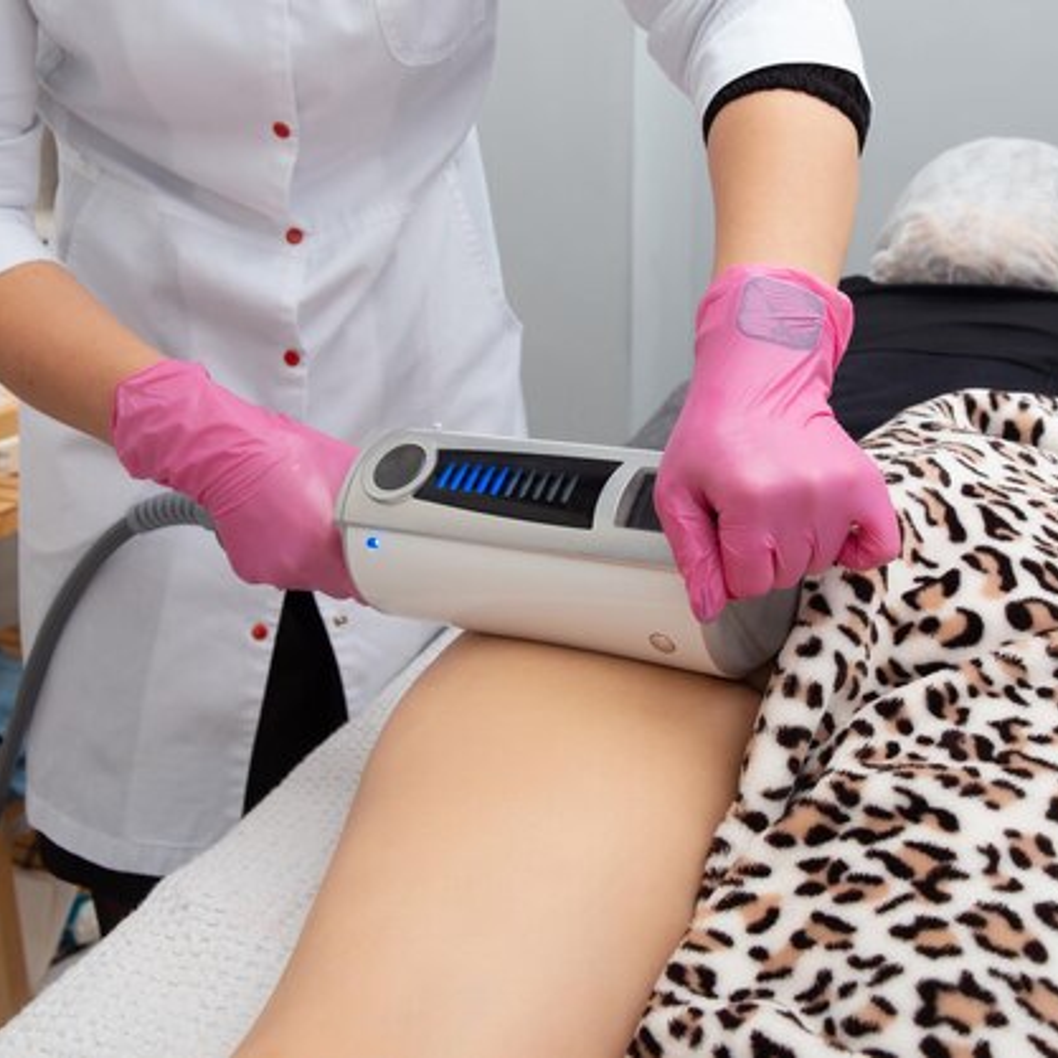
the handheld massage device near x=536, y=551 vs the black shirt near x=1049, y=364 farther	black shirt
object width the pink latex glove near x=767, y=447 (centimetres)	10.9
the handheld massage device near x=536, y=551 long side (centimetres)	25.6
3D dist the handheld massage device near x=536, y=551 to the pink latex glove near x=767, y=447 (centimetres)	13.9
